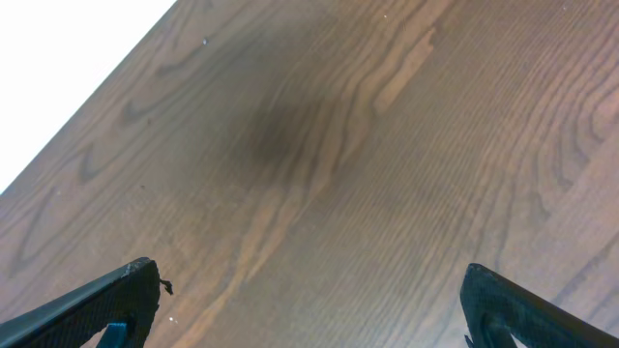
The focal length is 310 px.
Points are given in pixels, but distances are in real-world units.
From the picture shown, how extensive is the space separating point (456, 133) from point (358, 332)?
21.5 cm

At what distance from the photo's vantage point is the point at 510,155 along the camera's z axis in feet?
0.984

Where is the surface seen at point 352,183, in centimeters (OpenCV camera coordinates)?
(4.8, 1.1, 32.6)

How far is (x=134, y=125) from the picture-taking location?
409 millimetres

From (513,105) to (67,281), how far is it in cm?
53.0

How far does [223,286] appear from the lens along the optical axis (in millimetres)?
325

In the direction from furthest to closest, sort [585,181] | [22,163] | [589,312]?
[22,163] → [585,181] → [589,312]

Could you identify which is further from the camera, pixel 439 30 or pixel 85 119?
pixel 85 119

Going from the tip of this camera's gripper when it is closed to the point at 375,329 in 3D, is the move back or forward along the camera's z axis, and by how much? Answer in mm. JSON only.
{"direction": "forward", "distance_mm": 189}

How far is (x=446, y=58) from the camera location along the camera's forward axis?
13.44 inches

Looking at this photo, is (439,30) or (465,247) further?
(439,30)

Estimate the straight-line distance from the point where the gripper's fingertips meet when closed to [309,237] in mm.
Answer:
227

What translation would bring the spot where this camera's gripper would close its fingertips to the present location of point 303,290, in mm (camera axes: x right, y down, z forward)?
(-3, 81, 212)

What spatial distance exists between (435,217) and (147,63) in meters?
0.419

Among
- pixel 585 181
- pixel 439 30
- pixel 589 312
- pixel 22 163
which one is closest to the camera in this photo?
pixel 589 312

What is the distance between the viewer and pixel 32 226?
0.399m

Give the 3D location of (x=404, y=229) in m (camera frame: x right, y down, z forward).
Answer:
(0.095, 0.055, 0.302)

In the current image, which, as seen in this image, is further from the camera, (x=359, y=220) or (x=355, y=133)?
(x=355, y=133)

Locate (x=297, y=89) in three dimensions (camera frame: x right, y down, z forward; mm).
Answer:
(-11, -98, 371)

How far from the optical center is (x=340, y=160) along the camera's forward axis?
1.099 ft

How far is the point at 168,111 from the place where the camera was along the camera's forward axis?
0.403 m

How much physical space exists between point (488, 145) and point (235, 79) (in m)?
0.296

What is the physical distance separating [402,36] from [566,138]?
19.6cm

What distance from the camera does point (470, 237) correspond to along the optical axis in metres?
0.288

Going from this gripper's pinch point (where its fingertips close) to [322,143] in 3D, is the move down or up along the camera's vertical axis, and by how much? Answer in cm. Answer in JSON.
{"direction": "up", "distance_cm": 6.7}

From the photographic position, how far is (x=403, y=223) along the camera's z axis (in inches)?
11.96

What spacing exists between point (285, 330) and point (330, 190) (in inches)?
5.61
